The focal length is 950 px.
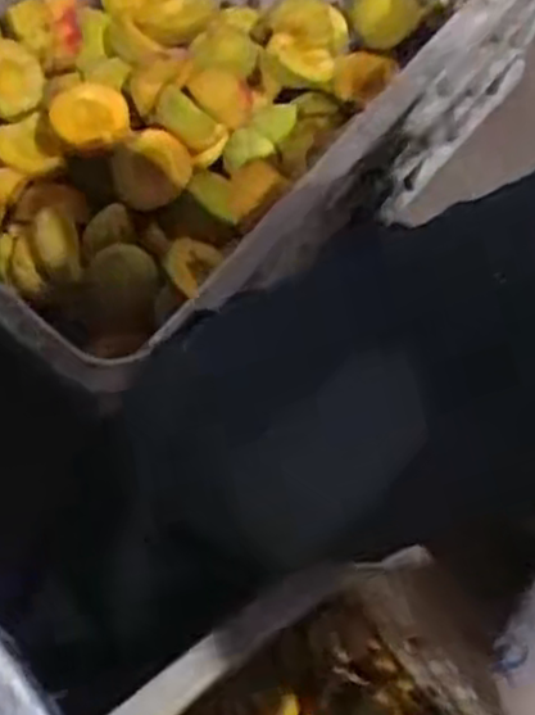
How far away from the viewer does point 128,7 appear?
839 mm

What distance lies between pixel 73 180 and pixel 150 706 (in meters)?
0.41

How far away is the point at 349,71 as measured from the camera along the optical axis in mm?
857

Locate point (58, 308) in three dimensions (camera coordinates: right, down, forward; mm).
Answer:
(-155, -37, 696)

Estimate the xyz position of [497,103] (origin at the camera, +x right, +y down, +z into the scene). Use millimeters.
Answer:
(213, -239, 896)

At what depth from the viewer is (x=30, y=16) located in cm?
74.4

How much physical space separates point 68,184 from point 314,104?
243 millimetres

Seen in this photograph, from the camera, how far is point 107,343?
2.374 feet

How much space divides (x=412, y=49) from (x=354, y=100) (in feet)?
0.36

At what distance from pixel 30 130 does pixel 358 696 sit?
484 millimetres

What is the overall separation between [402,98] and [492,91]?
0.33 metres

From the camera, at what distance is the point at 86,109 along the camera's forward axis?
729 millimetres

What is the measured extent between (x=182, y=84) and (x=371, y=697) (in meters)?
0.47

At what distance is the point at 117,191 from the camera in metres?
0.74

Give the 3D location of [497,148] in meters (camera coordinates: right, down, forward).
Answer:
(0.216, -0.200, 0.915)

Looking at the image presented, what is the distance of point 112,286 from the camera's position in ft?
2.32

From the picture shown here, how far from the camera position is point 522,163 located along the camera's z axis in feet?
3.04

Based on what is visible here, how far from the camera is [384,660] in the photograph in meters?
0.66
